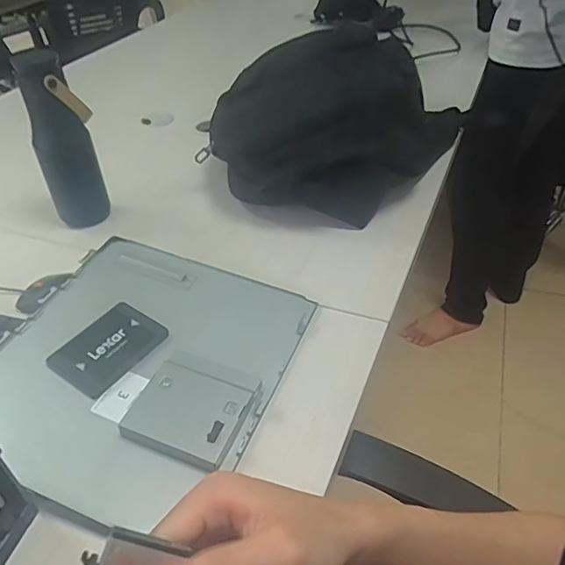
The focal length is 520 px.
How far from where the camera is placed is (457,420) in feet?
4.624

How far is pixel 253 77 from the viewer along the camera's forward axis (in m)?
0.770

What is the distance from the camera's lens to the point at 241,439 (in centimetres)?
44.8

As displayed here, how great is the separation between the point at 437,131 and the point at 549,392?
91.9 centimetres

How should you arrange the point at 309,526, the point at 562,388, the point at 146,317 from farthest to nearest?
1. the point at 562,388
2. the point at 146,317
3. the point at 309,526

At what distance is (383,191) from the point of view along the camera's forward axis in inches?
27.20

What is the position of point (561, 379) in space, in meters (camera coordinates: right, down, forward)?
(0.771, 0.268, 1.441)

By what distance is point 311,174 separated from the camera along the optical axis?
643 mm

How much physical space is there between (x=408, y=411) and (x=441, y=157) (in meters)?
0.797

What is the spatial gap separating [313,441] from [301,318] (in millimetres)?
137

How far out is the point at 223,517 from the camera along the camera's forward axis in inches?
11.15

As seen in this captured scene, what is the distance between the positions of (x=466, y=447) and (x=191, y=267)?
1.051 meters

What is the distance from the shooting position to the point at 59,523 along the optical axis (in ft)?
1.327

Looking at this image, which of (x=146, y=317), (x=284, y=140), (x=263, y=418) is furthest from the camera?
(x=284, y=140)

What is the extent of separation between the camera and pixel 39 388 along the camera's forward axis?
0.479 metres

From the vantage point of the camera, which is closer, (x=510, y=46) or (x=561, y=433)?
(x=510, y=46)

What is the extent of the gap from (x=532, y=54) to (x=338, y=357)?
0.953m

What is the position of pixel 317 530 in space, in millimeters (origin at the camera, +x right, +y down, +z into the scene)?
(19, 137, 287)

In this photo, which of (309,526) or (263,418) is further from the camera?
(263,418)

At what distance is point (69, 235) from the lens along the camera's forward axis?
2.339ft

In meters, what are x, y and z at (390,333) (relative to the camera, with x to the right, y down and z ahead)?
(0.326, 0.155, 1.568)

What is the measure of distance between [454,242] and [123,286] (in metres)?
1.292
